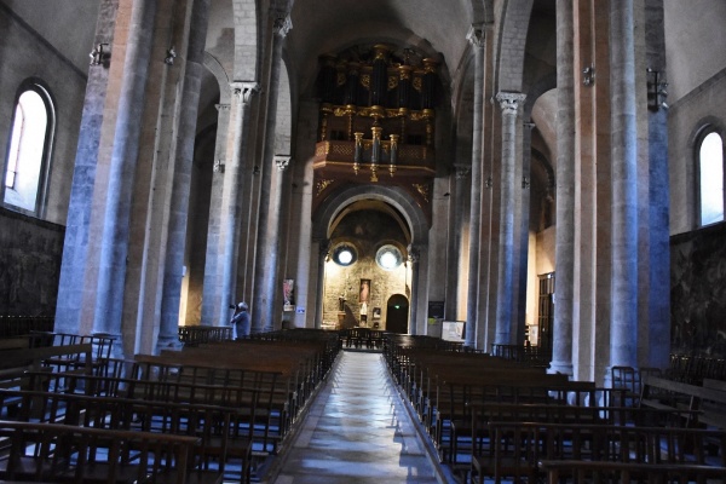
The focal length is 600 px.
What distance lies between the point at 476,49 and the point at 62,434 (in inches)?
697

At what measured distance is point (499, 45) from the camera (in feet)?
57.2

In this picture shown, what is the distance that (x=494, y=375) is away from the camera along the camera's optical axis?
747 centimetres

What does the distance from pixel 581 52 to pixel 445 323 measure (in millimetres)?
14583

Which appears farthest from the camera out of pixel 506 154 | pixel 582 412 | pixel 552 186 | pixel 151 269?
pixel 552 186

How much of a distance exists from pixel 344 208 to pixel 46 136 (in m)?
20.5

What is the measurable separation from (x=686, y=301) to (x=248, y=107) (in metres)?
13.6

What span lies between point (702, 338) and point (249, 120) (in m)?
13.9

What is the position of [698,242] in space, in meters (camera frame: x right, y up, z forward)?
(9.10, -0.02, 16.19)

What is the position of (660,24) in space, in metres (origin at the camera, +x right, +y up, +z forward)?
(4.66, 3.41, 9.38)

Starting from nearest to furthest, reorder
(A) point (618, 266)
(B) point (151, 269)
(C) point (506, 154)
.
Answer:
(A) point (618, 266) < (B) point (151, 269) < (C) point (506, 154)

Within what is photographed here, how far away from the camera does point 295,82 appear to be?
2756 cm

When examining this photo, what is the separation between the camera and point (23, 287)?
51.6 ft

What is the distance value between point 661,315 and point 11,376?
27.2 ft

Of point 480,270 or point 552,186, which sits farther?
point 552,186

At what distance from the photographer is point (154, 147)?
10031 millimetres

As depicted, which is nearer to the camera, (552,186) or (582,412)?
(582,412)

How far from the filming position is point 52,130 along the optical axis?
1731 centimetres

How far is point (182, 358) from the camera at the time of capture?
23.8 ft

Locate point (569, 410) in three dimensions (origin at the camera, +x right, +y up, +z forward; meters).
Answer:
(1.65, -1.35, 4.79)

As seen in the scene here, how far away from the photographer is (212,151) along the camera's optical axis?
30.2m

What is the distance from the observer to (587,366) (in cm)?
901

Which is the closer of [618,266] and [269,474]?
[269,474]
